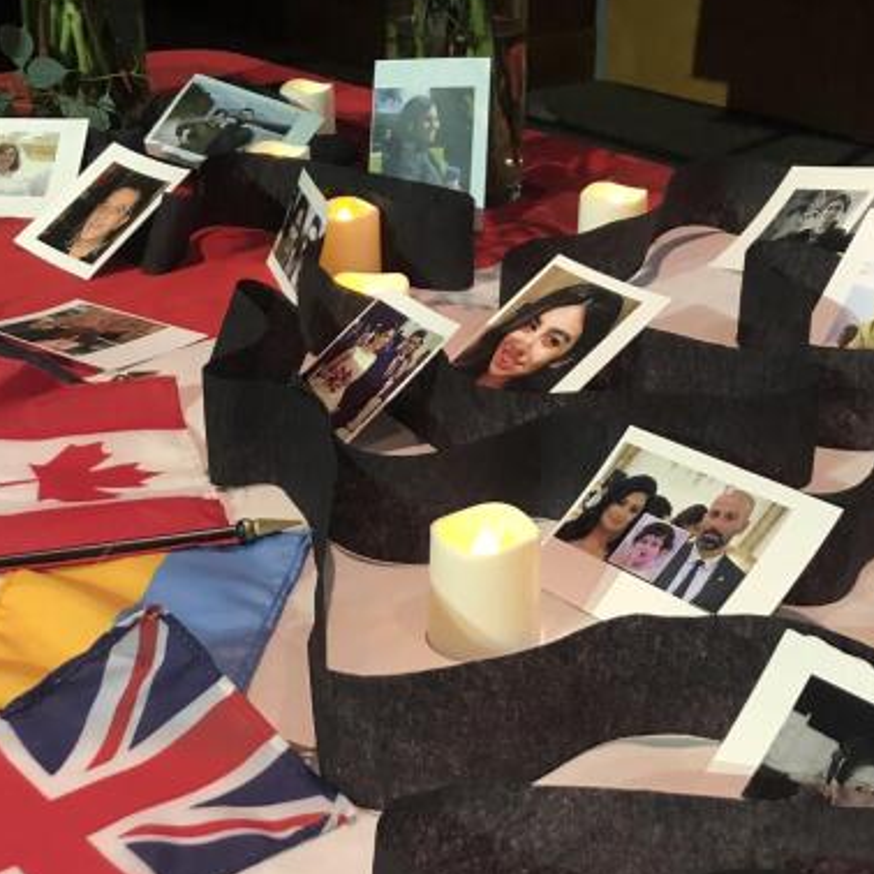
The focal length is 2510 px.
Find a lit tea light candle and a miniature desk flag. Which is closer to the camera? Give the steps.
Lit tea light candle: pixel (484, 581), depth ≈ 80.8 cm
Miniature desk flag: pixel (40, 824), depth ≈ 72.8 cm
Comparison: 72.8 < 80.8
Answer: miniature desk flag
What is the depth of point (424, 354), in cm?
97.2
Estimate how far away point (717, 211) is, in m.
1.236
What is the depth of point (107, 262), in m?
1.177
